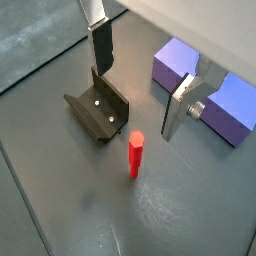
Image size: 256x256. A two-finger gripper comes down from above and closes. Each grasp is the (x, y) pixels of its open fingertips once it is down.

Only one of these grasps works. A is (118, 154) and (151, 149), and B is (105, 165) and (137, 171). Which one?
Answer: A

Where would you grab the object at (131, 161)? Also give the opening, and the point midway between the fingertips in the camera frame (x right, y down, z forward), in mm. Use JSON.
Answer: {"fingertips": [[121, 150], [149, 154]], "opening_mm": 43, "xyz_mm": [16, 29, 246]}

